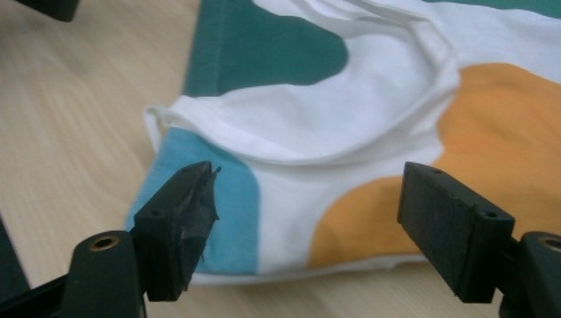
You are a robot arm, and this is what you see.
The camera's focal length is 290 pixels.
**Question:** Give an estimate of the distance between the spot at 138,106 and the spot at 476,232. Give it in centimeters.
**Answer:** 22.9

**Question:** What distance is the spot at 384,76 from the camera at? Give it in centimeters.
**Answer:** 22.3

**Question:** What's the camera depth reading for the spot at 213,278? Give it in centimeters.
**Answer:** 14.8

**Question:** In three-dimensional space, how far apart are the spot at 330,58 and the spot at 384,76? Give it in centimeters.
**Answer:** 4.7

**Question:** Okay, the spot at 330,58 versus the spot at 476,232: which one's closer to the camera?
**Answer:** spot at 476,232

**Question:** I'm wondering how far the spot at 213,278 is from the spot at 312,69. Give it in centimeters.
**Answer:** 16.8

